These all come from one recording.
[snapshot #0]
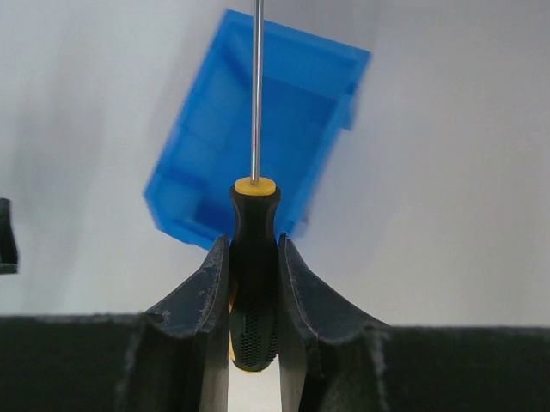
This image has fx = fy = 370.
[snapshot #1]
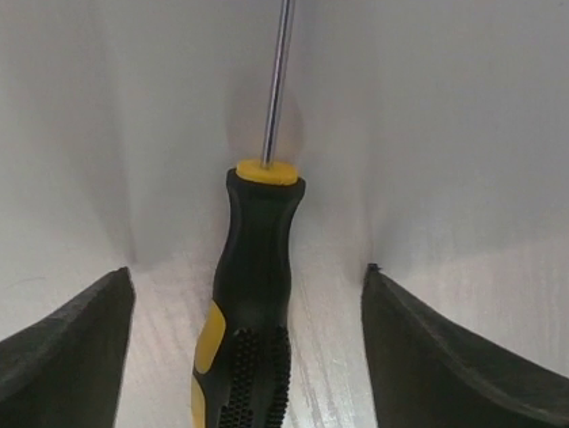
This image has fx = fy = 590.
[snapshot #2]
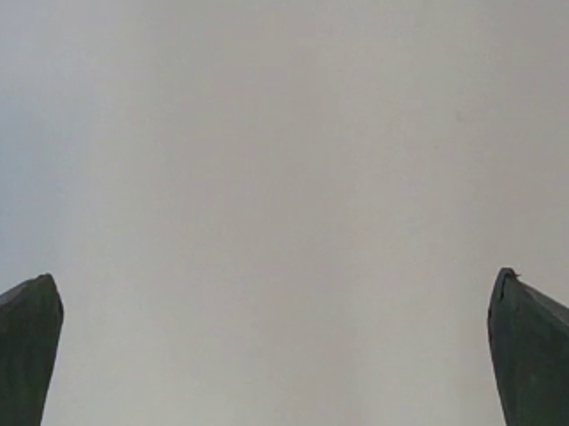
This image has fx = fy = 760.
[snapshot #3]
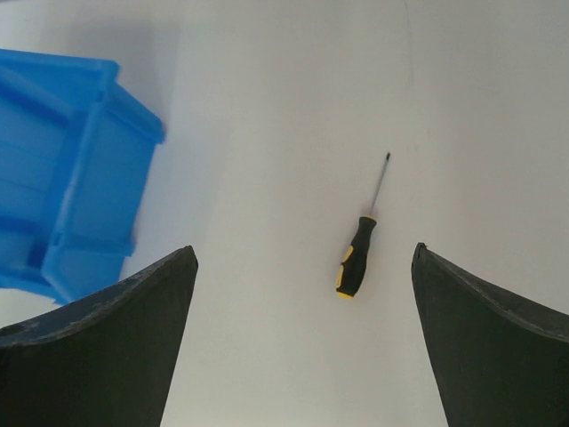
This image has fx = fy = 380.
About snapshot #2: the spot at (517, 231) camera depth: 432 millimeters
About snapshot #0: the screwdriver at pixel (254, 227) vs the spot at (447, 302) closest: the screwdriver at pixel (254, 227)
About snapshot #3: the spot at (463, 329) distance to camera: 98 millimeters
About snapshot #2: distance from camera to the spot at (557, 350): 112 millimeters
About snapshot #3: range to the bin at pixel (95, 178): 377 millimeters
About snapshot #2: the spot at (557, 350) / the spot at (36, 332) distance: 87 millimeters
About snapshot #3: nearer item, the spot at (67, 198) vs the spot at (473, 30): the spot at (67, 198)
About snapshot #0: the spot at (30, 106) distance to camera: 538 millimeters
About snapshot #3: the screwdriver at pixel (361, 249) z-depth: 371 millimeters
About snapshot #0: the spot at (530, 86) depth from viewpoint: 409 millimeters
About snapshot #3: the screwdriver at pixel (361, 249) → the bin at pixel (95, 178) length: 267 millimeters
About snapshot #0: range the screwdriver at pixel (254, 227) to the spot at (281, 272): 24 millimeters
